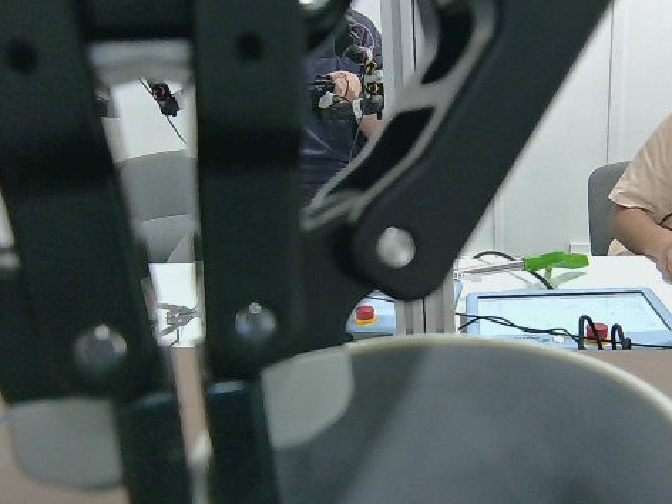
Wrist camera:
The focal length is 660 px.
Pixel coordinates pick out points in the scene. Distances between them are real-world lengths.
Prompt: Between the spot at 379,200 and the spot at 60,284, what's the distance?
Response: 4.4 centimetres.

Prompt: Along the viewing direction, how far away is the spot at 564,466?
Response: 14.0 centimetres.

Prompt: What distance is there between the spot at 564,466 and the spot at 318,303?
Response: 7.8 centimetres.

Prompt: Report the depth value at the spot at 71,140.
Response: 7.8 centimetres.

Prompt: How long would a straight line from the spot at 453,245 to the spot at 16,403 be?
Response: 6.4 centimetres.

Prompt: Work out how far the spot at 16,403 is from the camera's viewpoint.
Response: 8.8 centimetres.

